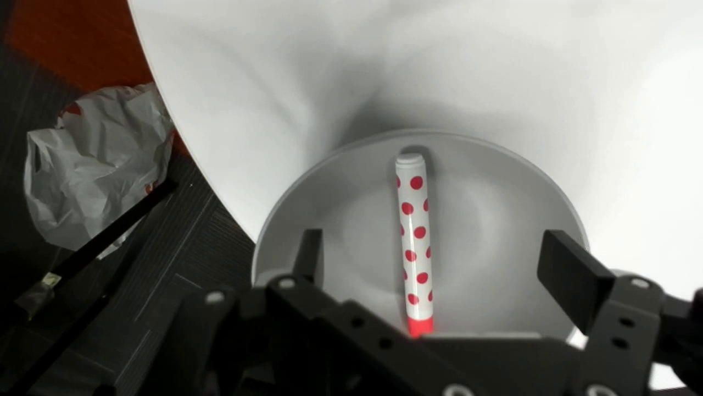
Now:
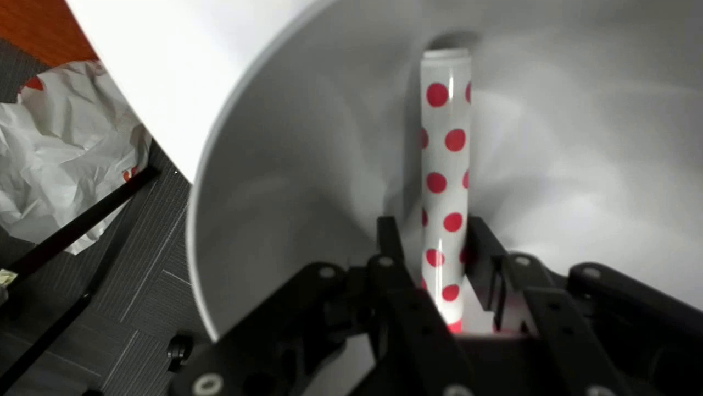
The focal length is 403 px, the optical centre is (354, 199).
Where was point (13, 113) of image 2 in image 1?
[58, 136]
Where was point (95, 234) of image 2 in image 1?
[119, 241]
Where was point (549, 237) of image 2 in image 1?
[472, 261]
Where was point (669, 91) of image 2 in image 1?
[522, 181]
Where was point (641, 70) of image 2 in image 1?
[507, 169]
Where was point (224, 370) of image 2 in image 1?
on the gripper
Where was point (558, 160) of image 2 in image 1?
[474, 212]
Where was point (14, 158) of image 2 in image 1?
[55, 175]
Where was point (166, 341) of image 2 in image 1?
hidden
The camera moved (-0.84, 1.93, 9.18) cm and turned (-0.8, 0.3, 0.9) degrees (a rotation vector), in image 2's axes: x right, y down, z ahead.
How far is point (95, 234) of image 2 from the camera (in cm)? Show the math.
Same point in image 1: (119, 241)
Lens distortion: small
Without the rotation = (119, 241) rotated by (0.8, -0.3, -0.9) degrees = (117, 239)
Disparity in x = 117 − 95 = 22 px
Pixels from centre = 117 − 354 = -237 px
Depth = (focal length × move right − pixels from centre × move ahead) ÷ disparity = (403 × (-0.84) − (-237) × 9.18) ÷ 22 = (-338.52 − (-2175.66)) ÷ 22 = 1837.14 ÷ 22 = 83.5 cm
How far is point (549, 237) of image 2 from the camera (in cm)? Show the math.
Same point in image 1: (472, 261)
Lens distortion: small
Without the rotation = (472, 261) rotated by (0.8, -0.3, -0.9) degrees = (470, 253)
Disparity in x = 470 − 549 = -79 px
Pixels from centre = 470 − 354 = 116 px
Depth = (focal length × move right − pixels from centre × move ahead) ÷ disparity = (403 × (-0.84) − 116 × 9.18) ÷ (-79) = (-338.52 − 1064.88) ÷ (-79) = -1403.4 ÷ (-79) = 17.8 cm
